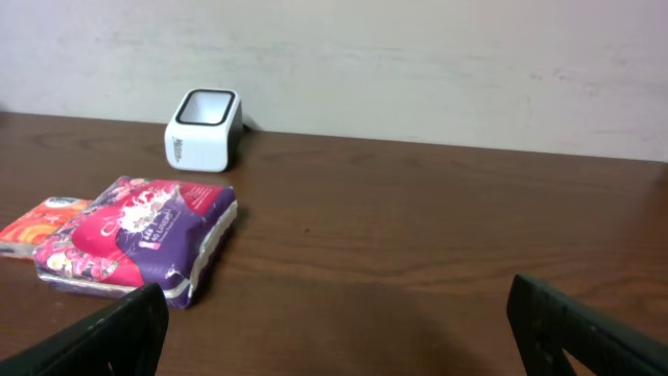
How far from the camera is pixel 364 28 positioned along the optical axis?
512 millimetres

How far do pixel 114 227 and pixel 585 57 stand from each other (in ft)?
2.14

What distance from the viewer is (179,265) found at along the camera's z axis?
0.879ft

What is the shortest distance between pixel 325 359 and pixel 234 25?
1.610ft

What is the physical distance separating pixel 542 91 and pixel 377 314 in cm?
47.0

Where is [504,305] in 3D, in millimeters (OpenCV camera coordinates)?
(157, 107, 304)

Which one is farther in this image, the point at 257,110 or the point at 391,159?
the point at 257,110

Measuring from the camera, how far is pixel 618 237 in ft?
1.30

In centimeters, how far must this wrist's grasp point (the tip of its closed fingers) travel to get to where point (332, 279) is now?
23.3

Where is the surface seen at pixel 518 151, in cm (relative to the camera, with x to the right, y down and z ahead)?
(32.6, -6.0, 58.7)

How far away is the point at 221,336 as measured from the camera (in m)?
0.27

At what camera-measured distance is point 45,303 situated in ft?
0.93

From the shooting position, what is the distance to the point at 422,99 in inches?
22.12

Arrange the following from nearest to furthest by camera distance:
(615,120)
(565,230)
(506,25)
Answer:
(565,230) → (506,25) → (615,120)

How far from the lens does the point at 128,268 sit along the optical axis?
0.852 feet

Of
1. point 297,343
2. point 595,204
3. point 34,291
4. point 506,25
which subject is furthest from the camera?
point 506,25

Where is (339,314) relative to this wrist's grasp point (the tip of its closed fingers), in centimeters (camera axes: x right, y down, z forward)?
(0.8, 7.4, 19.3)

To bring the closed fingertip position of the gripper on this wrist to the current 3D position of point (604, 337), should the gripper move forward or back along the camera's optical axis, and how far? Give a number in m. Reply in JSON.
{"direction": "back", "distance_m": 0.032}

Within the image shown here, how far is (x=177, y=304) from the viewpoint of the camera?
0.896 ft

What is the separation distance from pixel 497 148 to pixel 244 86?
453mm

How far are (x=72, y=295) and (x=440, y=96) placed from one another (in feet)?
1.78

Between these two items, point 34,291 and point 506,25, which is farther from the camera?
point 506,25

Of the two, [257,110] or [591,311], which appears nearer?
[591,311]

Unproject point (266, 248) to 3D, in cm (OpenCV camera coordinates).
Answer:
(-6.7, 6.4, 35.4)

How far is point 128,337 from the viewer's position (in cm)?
7.5

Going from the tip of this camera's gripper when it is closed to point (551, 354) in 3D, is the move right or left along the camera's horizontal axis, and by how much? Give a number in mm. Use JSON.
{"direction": "right", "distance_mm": 54}

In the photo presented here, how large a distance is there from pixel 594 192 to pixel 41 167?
0.78 metres
